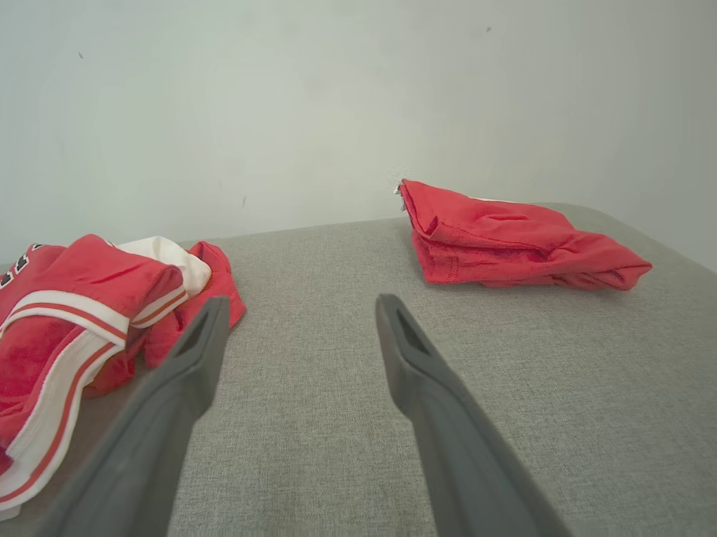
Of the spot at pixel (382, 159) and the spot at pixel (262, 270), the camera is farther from the spot at pixel (382, 159).
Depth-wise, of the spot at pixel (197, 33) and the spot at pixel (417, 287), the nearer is the spot at pixel (417, 287).
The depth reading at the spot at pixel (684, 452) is eighteen centimetres.
